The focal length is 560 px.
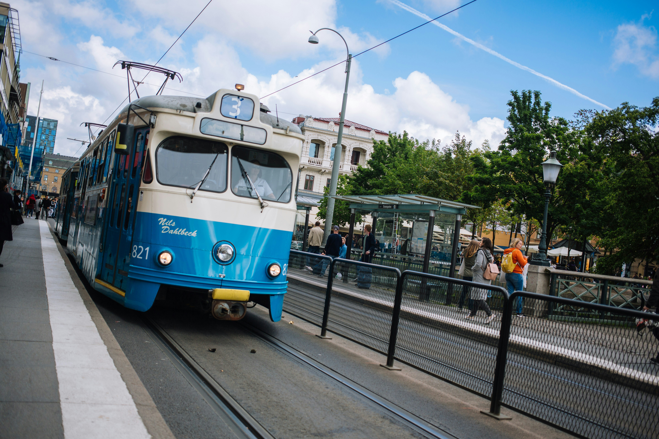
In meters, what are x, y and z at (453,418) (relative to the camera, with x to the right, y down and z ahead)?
(1.11, 1.77, 4.98)

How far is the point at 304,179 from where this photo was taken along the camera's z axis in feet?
201

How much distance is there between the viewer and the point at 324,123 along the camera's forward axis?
6119 cm

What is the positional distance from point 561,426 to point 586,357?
24.4 inches

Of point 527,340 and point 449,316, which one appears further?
point 449,316

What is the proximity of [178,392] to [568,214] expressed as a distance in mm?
24450

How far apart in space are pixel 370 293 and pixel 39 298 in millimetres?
4553

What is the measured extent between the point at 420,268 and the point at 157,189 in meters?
10.2

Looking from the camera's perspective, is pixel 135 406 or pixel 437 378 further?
pixel 437 378

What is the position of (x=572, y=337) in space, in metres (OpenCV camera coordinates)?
(2.03, 0.99, 4.70)

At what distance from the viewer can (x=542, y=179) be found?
89.5ft

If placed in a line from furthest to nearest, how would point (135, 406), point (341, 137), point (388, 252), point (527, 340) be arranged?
point (341, 137), point (388, 252), point (527, 340), point (135, 406)

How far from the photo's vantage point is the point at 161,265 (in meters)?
6.83

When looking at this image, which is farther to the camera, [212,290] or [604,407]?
[212,290]

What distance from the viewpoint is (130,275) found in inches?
277

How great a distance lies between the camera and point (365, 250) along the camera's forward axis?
58.4ft

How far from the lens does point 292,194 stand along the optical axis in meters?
7.79

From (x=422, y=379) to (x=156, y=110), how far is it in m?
4.66

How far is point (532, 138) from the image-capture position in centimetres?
2688

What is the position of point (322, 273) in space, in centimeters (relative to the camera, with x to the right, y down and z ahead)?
(-11, 83, 855)

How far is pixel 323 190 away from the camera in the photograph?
6191cm

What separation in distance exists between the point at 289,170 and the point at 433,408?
152 inches

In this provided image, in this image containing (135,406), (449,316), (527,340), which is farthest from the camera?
(449,316)
